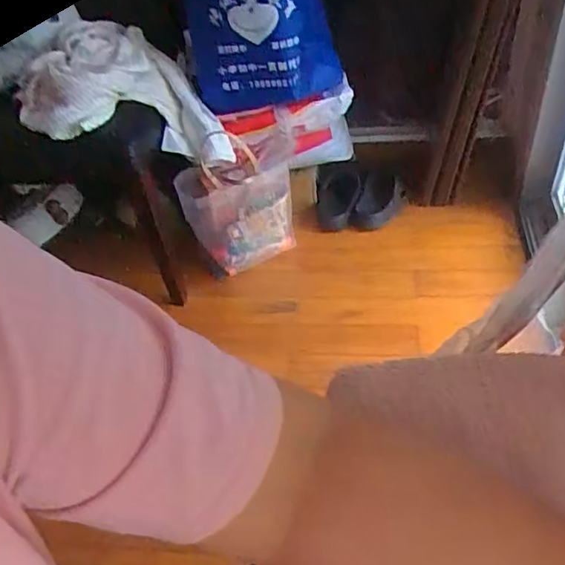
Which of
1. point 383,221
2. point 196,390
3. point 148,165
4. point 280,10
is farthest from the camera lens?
point 383,221

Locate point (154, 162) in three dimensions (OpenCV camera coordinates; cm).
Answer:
(-30.1, -28.4, 136.1)

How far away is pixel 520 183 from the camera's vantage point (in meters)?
1.791

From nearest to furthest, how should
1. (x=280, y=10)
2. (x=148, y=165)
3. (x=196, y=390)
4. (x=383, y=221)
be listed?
1. (x=196, y=390)
2. (x=280, y=10)
3. (x=148, y=165)
4. (x=383, y=221)

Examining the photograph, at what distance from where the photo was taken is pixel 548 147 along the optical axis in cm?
178.0

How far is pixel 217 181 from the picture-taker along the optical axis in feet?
4.405

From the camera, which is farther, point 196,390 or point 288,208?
point 288,208

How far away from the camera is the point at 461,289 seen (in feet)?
4.658

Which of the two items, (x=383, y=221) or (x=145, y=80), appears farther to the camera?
(x=383, y=221)

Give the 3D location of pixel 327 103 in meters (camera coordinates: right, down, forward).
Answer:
(0.102, -0.402, 1.289)

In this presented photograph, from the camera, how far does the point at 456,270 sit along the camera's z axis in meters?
1.462

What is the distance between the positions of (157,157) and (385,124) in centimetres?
61.4

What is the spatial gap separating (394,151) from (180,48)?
0.675 m

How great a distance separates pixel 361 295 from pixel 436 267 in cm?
21.0

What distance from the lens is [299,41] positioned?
4.070ft

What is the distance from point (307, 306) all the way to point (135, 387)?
1320 millimetres

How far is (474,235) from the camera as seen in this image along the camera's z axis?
4.891ft

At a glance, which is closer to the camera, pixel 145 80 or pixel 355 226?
pixel 145 80

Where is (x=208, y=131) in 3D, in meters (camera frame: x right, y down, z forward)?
(-0.171, -0.348, 1.325)

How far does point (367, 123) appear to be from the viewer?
155.3 cm

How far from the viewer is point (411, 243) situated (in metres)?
1.521

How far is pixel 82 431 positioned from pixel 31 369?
32 millimetres

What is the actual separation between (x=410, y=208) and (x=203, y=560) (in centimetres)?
110.8
